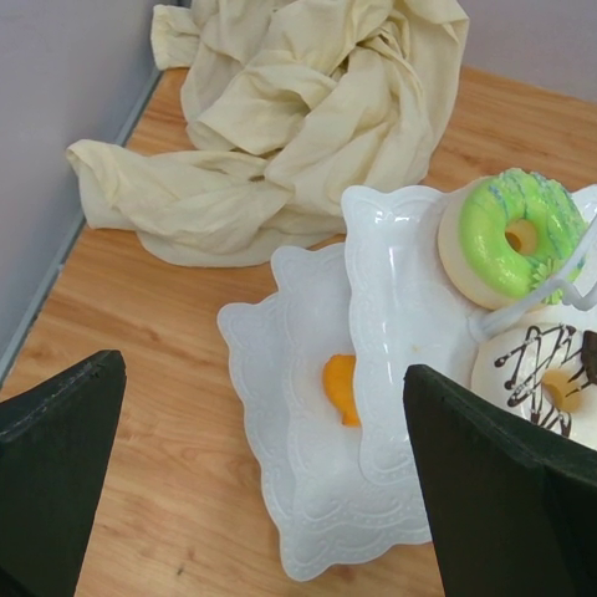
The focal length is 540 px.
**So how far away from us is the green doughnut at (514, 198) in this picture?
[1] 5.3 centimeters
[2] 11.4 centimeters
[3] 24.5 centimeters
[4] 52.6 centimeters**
3

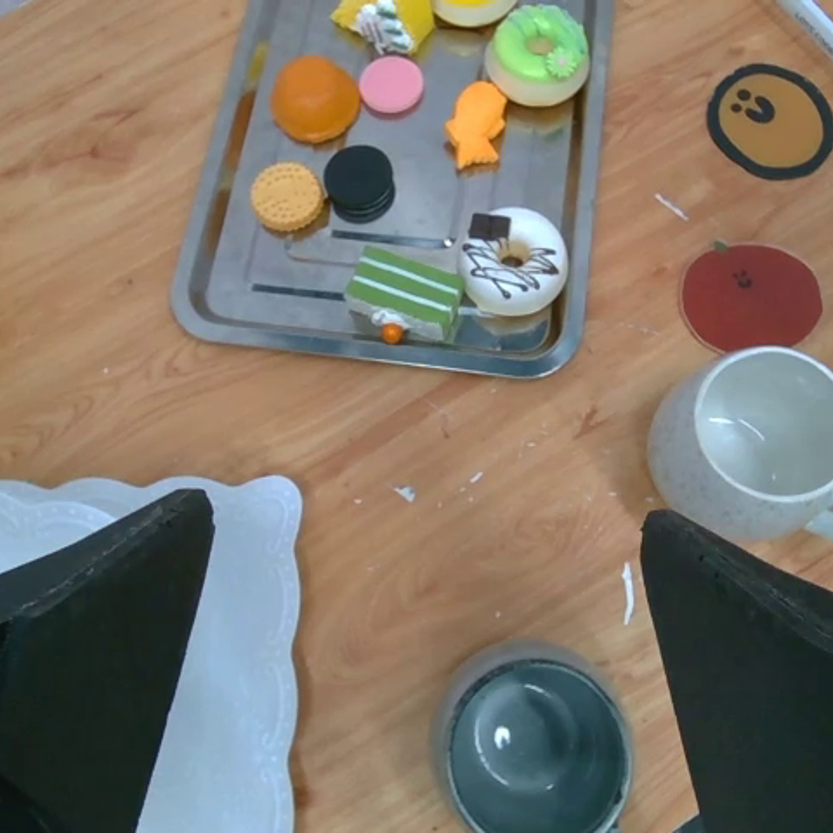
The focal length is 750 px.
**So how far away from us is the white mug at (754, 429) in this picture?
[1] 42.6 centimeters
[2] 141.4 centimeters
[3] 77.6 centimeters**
1

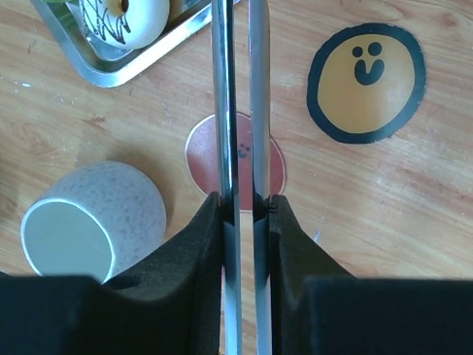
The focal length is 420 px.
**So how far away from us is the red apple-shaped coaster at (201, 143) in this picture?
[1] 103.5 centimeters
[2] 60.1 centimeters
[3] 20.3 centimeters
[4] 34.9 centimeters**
4

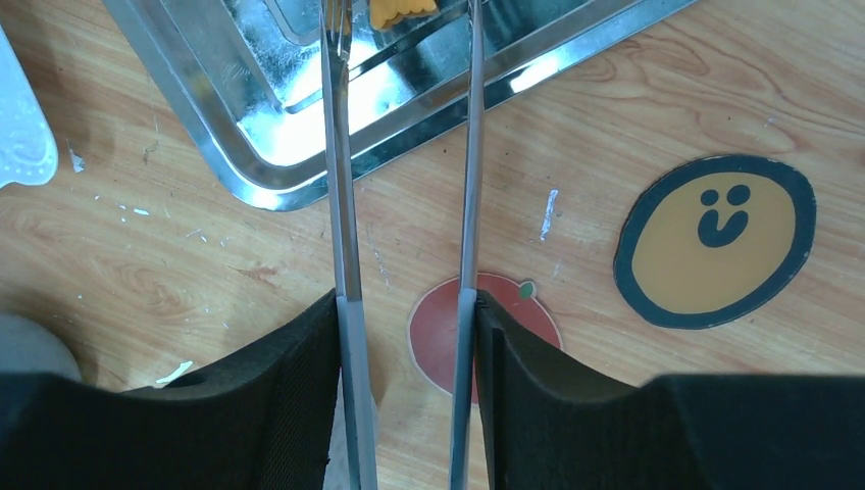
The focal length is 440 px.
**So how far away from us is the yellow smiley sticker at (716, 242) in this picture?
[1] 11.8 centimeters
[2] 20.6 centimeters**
2

